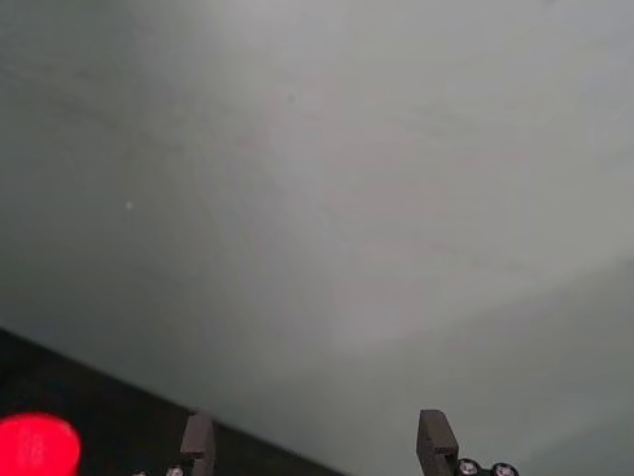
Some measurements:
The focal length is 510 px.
lens-to-spot at pixel <477, 114> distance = 60.0 centimeters
the spot at pixel <468, 95> observed depth = 59.6 centimeters
range to the spot at pixel <240, 285> = 70.4 centimeters
the spot at pixel <411, 388> z-depth = 71.1 centimeters
the spot at pixel <161, 47> distance to camera = 63.1 centimeters
point-to-point distance the spot at pixel <240, 285>–the spot at pixel <160, 166> = 19.6 centimeters
depth reading for the spot at pixel <393, 273> = 66.7 centimeters
